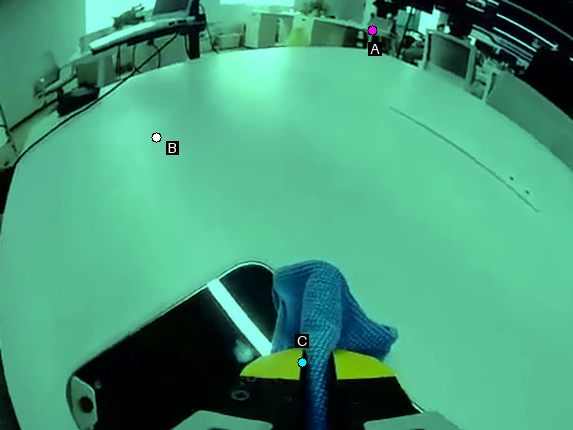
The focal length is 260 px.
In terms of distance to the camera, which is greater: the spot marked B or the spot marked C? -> the spot marked B
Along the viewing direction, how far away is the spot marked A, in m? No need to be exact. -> 2.98m
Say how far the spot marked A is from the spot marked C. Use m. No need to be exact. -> 4.18m
